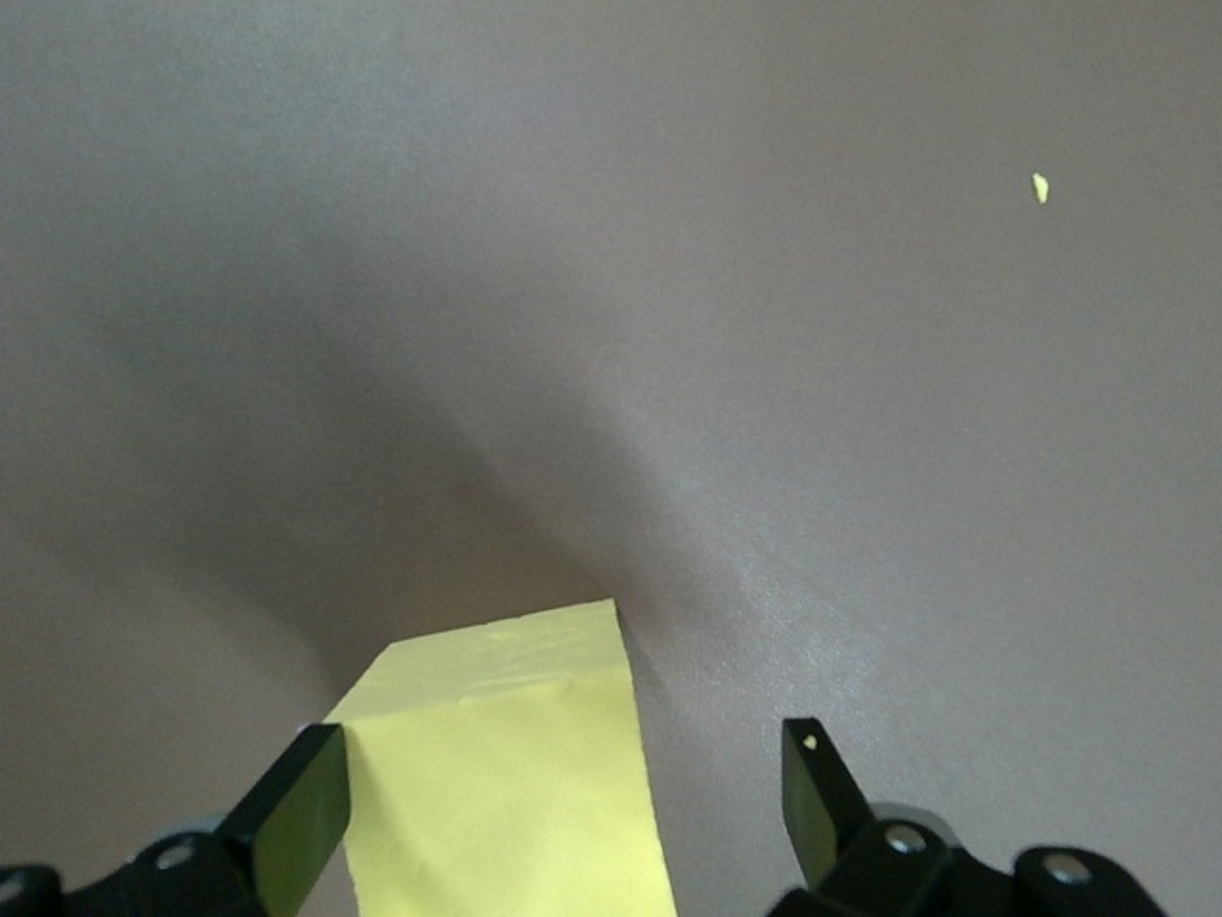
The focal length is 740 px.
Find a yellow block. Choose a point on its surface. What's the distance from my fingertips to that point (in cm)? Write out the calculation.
Where the fingertips would meet: pixel (566, 730), depth ≈ 16.4 cm
Yellow block: pixel (499, 778), depth ≈ 14.6 cm
Ahead = object depth - fingertip depth = 14.6 - 16.4 = -1.8 cm
Right of the fingertips ≈ -1.2 cm
Down from the fingertips ≈ 0.3 cm
Straight-line distance = √(ahead² + right² + down²) = √((-1.8)² + (-1.2)² + 0.3²) = 2.2 cm
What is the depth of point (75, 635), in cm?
19.4
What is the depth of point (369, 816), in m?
0.14
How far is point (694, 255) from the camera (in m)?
0.20
